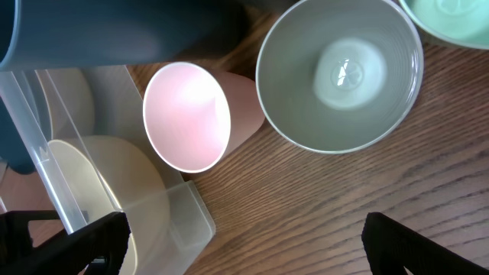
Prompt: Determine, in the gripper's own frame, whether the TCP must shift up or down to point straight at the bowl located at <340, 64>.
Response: Up

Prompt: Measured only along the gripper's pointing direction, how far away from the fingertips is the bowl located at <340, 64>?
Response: 12.2 cm

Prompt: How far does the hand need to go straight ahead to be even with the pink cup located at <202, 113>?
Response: 13.5 cm

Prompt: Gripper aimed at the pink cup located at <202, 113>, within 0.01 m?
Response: No

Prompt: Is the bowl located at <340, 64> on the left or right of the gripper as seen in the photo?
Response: Right

